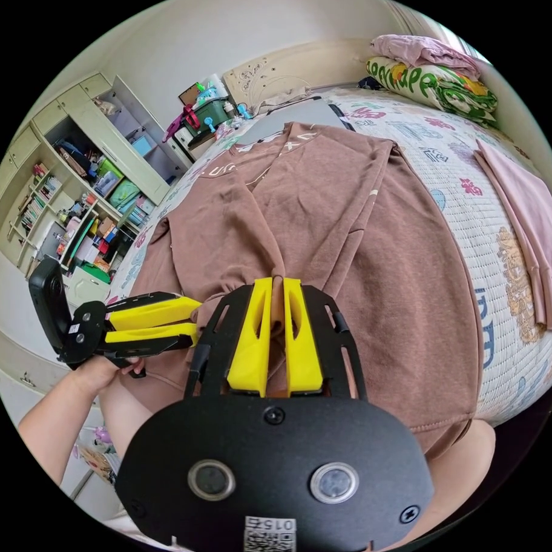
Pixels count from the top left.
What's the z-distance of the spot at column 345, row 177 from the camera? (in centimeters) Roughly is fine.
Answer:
26 cm.
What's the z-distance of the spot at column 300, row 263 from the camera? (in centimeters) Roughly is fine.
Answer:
22 cm.
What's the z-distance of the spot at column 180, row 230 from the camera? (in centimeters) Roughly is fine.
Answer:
40 cm.
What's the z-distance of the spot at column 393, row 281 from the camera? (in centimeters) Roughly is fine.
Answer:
16 cm.
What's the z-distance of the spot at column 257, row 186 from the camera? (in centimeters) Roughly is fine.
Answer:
34 cm.
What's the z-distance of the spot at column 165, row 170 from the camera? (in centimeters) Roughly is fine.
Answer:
272 cm.
